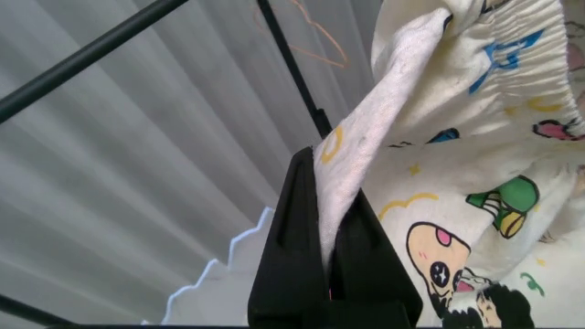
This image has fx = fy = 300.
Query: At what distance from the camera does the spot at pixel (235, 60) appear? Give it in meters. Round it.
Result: 1.18 metres
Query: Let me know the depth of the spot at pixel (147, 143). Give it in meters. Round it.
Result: 1.13 metres
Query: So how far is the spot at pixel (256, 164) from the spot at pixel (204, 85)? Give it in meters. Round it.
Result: 0.44 metres
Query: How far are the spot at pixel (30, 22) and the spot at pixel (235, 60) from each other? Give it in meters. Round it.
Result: 0.62 metres
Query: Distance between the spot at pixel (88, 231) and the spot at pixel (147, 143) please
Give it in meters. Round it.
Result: 0.40 metres
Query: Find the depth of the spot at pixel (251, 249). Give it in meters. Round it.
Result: 1.49 metres
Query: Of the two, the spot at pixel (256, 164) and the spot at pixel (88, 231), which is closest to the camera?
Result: The spot at pixel (88, 231)
